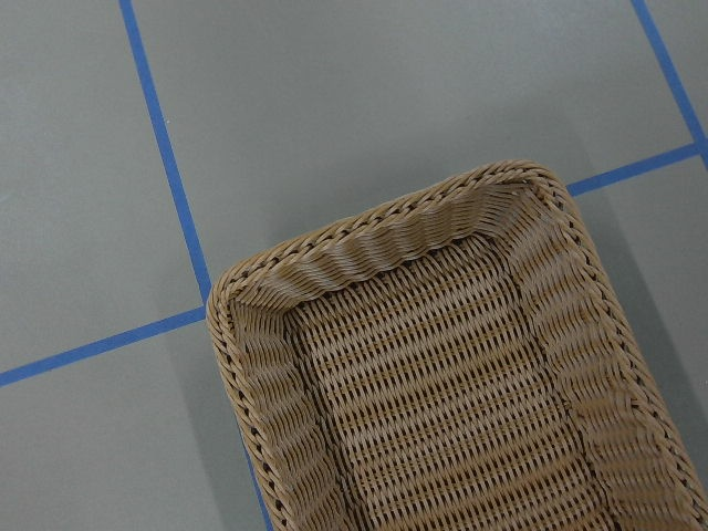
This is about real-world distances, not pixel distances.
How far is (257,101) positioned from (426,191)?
0.578 feet

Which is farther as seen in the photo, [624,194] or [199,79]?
[199,79]

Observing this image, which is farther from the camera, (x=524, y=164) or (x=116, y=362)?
(x=116, y=362)

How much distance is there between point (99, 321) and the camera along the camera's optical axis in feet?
1.306

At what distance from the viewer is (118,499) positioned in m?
0.376

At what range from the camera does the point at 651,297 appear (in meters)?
0.381

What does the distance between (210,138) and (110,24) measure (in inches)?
5.40

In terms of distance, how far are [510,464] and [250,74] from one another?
1.175ft

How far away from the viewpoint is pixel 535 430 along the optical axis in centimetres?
35.6

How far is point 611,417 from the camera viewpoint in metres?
0.327

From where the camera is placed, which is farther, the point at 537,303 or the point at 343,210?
the point at 343,210

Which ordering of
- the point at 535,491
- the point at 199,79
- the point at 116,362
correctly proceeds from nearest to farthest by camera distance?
the point at 535,491 < the point at 116,362 < the point at 199,79

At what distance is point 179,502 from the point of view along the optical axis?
1.224 ft

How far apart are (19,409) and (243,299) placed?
0.683ft

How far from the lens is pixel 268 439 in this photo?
0.319 m

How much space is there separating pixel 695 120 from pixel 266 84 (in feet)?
1.119

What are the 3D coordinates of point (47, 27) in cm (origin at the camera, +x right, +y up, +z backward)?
(-26.2, 20.5, -43.6)

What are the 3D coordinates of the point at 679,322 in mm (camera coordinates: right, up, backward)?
(240, -40, -377)

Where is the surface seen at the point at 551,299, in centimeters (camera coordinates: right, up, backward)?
(13.4, -2.1, -34.8)

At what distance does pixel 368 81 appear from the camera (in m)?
0.416

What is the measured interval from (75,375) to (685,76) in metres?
0.530

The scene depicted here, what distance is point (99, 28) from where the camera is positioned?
433 millimetres

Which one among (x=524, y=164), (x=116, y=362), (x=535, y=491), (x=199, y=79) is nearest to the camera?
(x=524, y=164)
